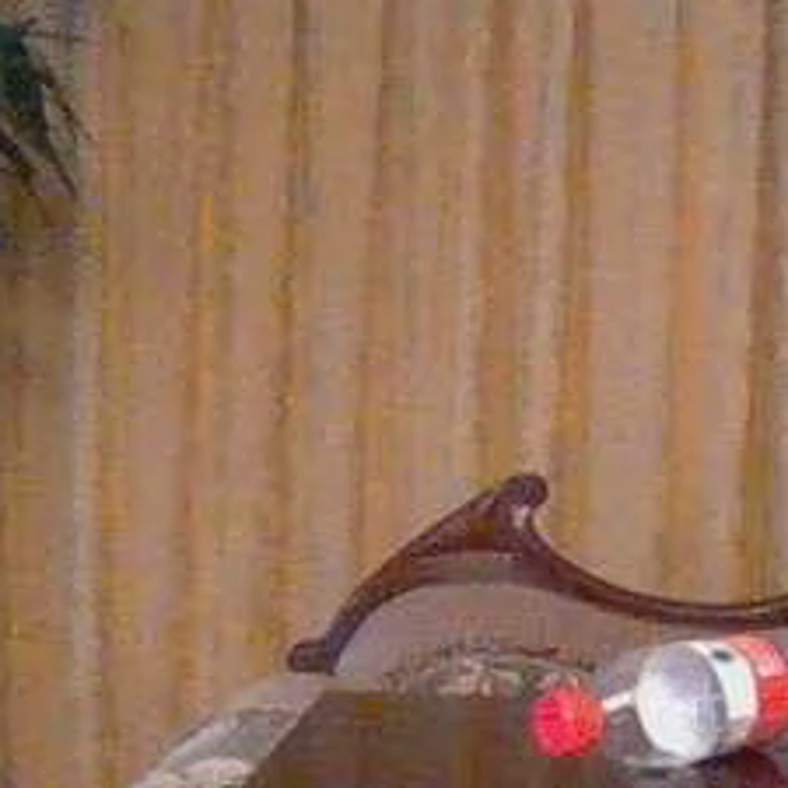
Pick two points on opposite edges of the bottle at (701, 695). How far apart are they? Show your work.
Real span ≈ 5.9 cm
Opposite edges: (690, 640), (713, 754)
Apparent span = sqrt((713 - 690)^2 + (754 - 640)^2) = 116 px
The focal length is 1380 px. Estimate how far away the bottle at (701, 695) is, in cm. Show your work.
Depth = focal length * real span / apparent span = 1380 * 5.9 / 116 = 70.2 cm
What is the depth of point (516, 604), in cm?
201.6
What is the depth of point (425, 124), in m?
2.545
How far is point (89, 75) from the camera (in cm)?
256.1
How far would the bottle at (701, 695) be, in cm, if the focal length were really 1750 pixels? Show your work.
Depth = focal length * real span / apparent span = 1750 * 5.9 / 116 = 89.0 cm
